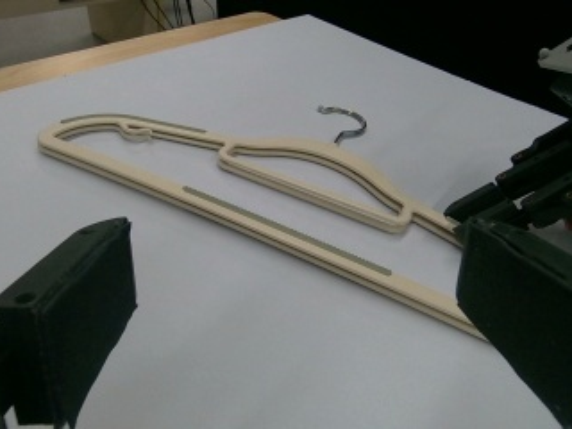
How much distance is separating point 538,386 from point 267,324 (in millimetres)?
155

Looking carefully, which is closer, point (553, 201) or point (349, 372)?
point (349, 372)

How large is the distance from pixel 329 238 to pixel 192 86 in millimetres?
236

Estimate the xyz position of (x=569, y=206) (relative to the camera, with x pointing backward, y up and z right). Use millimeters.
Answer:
(-232, 5, 160)

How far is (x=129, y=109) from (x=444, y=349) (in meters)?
0.319

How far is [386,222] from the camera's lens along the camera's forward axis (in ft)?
0.937

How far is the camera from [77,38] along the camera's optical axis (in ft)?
5.901

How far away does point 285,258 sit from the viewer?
0.833ft

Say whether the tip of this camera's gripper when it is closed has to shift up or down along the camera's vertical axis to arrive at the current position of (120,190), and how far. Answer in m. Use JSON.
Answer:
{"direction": "up", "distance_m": 0.025}

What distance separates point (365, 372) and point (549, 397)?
141 millimetres

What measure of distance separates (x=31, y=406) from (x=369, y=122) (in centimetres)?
38.3

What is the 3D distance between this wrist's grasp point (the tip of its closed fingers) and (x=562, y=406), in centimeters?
6.9

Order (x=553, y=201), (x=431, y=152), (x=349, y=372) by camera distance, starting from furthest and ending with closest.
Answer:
1. (x=431, y=152)
2. (x=553, y=201)
3. (x=349, y=372)

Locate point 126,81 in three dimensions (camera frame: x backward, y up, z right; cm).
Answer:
(-38.9, 13.8, -16.6)

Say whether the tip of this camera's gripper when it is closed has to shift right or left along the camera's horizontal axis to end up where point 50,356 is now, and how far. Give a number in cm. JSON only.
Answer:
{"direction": "left", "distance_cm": 3.9}

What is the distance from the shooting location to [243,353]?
0.203 metres

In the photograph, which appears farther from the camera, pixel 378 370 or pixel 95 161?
pixel 95 161

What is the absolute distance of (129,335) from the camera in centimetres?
19.9

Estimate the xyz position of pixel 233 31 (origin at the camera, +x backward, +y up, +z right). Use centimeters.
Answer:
(-57.7, 27.6, -8.0)

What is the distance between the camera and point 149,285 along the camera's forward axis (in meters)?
0.222

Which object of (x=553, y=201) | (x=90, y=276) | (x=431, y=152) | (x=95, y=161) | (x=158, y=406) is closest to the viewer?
(x=90, y=276)

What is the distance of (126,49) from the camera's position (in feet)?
1.605

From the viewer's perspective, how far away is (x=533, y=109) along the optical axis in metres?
0.471

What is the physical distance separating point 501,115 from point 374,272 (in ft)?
1.020

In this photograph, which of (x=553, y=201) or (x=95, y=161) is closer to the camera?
(x=553, y=201)

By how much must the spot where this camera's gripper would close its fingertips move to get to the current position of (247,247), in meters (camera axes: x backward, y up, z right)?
(-0.141, -0.014, -0.026)

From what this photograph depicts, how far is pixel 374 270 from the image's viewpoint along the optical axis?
25.0 cm
